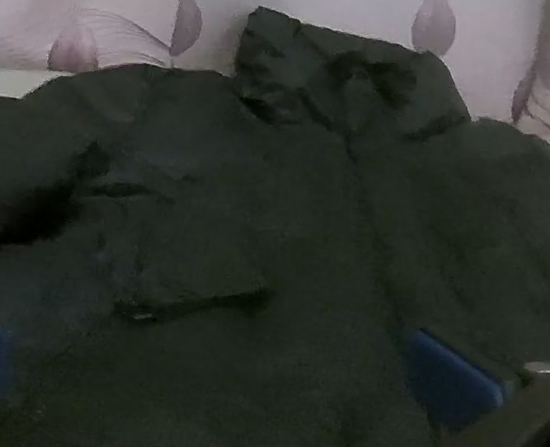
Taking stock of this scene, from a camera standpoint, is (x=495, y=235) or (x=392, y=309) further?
(x=495, y=235)

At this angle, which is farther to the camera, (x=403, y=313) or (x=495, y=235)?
(x=495, y=235)

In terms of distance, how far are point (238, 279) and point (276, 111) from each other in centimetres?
28.4

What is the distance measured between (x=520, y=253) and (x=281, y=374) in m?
0.220

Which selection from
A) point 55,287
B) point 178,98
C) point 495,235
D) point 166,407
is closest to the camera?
point 166,407

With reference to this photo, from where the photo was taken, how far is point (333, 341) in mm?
311

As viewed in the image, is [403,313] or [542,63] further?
[542,63]

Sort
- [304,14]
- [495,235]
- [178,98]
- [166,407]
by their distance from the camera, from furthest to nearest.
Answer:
[304,14], [178,98], [495,235], [166,407]

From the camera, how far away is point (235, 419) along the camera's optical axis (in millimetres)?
256

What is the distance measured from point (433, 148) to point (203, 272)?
0.958 ft

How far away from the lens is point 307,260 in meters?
0.370

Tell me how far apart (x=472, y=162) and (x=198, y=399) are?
0.346 metres

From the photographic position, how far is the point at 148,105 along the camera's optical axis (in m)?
0.499

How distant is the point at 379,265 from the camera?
38.4cm

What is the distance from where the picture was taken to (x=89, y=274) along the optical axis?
1.083 feet

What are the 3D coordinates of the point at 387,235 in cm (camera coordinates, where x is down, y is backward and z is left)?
(0.9, -41.5, -7.7)

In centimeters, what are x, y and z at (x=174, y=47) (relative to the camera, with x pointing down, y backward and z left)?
(-19.3, -64.5, 10.9)

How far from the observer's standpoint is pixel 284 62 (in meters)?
0.603

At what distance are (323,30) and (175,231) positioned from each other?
36.1 centimetres

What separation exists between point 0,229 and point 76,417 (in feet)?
0.507

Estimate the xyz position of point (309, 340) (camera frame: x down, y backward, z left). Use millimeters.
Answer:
(60, -309, -18)

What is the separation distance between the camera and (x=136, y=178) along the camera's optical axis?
0.419 m

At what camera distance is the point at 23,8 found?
61.1 cm
